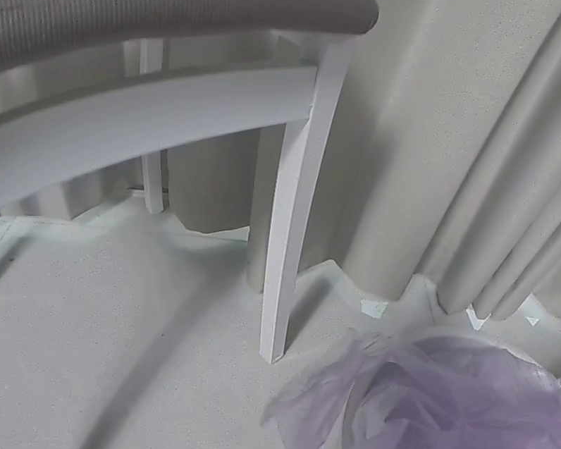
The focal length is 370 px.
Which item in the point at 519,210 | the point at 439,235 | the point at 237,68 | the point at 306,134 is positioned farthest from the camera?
the point at 439,235

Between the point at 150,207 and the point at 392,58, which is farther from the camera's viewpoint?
the point at 150,207

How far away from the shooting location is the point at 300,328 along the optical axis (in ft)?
1.85

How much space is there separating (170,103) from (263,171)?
0.26 meters

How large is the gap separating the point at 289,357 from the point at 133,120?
40.1cm

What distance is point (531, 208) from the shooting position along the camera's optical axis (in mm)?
417

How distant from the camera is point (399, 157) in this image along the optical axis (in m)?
0.48

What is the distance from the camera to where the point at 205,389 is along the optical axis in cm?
46.9

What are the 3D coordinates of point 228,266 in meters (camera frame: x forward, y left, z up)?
(0.639, 0.088, -0.068)

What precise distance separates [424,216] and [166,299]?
405 millimetres

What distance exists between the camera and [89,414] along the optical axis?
43.8 centimetres

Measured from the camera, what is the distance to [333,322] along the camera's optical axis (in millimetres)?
579

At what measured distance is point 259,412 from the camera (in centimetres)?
44.6

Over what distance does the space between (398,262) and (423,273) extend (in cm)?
11.4

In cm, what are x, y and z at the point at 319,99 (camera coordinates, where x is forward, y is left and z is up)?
(27.6, -2.5, 9.2)

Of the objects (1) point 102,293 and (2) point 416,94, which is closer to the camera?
(2) point 416,94

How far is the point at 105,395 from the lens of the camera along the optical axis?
459mm

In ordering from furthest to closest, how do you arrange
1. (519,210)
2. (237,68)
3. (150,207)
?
(150,207) > (519,210) > (237,68)

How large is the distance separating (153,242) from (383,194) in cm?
40.2

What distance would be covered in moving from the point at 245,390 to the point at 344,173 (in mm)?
332

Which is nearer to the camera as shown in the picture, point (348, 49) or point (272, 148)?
point (348, 49)

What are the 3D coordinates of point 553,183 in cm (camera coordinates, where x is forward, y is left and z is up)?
(38.8, -33.6, 7.3)

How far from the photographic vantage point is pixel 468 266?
1.731ft
